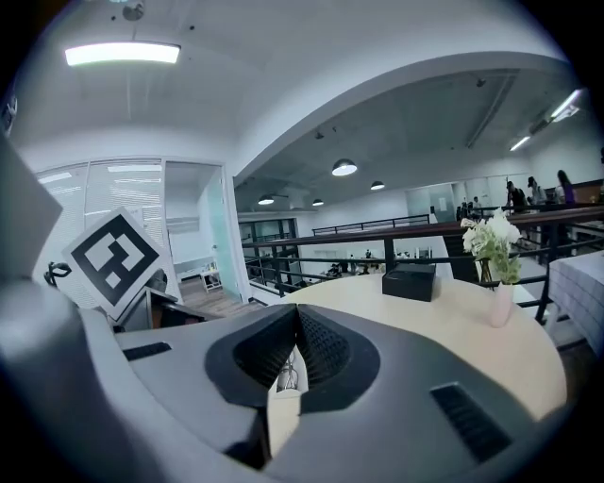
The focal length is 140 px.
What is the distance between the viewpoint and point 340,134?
10.070ft

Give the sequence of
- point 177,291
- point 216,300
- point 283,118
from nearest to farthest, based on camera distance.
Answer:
1. point 283,118
2. point 177,291
3. point 216,300

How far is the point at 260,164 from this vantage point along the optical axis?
1947mm

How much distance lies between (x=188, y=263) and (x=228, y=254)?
1483 millimetres

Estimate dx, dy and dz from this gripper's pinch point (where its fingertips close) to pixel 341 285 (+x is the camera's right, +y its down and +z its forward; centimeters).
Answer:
(22.5, 20.1, 62.2)

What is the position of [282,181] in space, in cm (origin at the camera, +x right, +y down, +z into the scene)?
(-71.6, -229.0, 553.9)

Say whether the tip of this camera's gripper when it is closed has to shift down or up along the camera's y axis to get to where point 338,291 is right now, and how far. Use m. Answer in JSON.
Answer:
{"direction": "down", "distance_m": 0.210}

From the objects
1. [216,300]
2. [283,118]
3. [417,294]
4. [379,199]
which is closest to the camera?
[417,294]

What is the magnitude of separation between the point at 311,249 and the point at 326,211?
6.639 feet

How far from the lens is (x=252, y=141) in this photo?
177.0cm

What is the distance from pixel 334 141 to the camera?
10.936 ft

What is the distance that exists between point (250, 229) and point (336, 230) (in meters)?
3.676

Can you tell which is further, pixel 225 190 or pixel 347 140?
pixel 347 140

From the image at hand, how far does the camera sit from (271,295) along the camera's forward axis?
2168mm

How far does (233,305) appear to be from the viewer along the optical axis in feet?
7.000

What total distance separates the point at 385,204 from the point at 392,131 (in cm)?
281.6

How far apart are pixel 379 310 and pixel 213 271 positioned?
11.832 ft

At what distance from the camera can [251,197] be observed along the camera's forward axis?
4.920 meters

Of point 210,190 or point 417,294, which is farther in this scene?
point 210,190

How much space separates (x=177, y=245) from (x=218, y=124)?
10.231ft

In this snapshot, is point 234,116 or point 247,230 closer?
point 234,116

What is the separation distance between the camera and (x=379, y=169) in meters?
4.653

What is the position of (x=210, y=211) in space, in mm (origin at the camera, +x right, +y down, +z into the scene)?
(-1773, -522, 2547)

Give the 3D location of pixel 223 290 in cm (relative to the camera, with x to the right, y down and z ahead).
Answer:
(-171.6, 115.9, 285.7)

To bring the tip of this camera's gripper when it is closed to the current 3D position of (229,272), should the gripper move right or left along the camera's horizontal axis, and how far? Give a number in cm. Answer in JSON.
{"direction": "left", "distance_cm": 121.2}

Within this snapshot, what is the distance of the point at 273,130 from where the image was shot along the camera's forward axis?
1.454 metres

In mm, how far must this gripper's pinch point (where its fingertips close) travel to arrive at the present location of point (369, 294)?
590
